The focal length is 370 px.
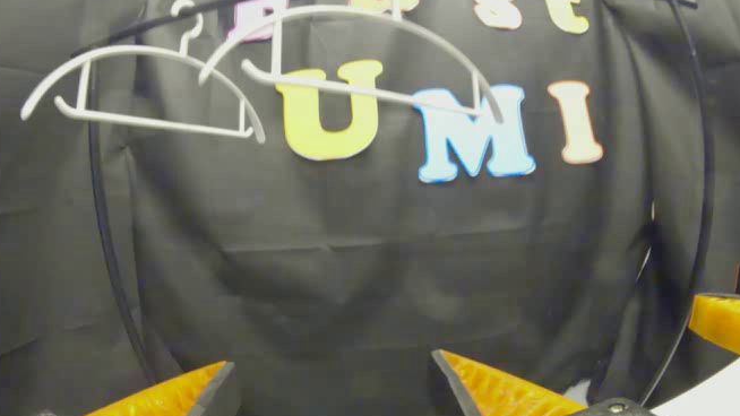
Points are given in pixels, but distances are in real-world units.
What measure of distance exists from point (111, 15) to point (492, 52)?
1.366 m

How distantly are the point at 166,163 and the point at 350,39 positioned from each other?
781 mm

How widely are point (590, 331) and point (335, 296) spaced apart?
2.480 feet

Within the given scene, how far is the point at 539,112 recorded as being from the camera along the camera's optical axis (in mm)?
935

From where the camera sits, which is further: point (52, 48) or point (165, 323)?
point (165, 323)

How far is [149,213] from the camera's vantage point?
1.078 m

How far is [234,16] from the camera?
1086 mm

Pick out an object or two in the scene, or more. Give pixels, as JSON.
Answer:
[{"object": "white sheet", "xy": [730, 407]}]

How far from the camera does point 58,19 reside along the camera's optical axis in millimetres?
657

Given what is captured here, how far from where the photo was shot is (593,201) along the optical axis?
0.881 metres

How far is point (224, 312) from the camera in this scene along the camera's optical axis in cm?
100.7

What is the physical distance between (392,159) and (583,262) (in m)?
0.637

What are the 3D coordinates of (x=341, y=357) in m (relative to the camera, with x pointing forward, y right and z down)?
(0.946, -0.070, 0.485)

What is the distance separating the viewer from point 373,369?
3.055 feet

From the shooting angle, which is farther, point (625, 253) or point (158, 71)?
point (158, 71)

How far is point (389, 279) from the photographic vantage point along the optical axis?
3.133 feet

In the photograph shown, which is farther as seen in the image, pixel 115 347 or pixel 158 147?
pixel 158 147

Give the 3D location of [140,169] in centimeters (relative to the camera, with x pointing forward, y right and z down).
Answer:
(108.0, -80.1, -14.6)
